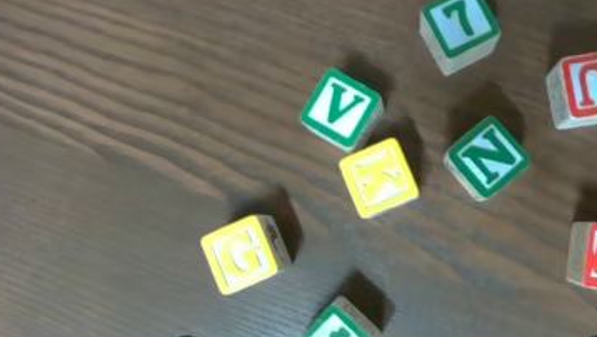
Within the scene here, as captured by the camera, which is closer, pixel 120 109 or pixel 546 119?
pixel 546 119

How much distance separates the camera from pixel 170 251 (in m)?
0.305

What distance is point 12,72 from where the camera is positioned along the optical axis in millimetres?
336

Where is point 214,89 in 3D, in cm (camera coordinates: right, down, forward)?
(-4.5, -4.3, 30.9)

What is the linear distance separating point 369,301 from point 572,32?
0.179 metres

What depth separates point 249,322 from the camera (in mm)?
292

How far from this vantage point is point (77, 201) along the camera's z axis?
319 millimetres

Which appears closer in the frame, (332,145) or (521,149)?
(521,149)

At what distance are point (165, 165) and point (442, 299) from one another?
165mm

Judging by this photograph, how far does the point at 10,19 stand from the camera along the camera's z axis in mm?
340

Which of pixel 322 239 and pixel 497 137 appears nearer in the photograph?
pixel 497 137

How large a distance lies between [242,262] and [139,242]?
0.244 feet

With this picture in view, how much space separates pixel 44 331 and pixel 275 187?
5.84 inches

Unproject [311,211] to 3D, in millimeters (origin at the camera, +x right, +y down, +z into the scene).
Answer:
(8, 23, 291)

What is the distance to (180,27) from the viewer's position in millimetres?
317

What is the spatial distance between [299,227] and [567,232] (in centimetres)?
14.0

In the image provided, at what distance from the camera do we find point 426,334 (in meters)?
0.271

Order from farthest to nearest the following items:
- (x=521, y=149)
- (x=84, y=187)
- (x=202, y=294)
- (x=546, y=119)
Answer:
(x=84, y=187)
(x=202, y=294)
(x=546, y=119)
(x=521, y=149)

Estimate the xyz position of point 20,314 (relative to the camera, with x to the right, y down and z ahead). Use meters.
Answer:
(-0.149, 0.080, 0.320)

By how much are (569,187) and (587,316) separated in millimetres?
66

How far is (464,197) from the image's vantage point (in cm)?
27.4

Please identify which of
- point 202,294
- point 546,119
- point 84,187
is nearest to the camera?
point 546,119

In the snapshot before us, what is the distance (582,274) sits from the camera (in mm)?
233
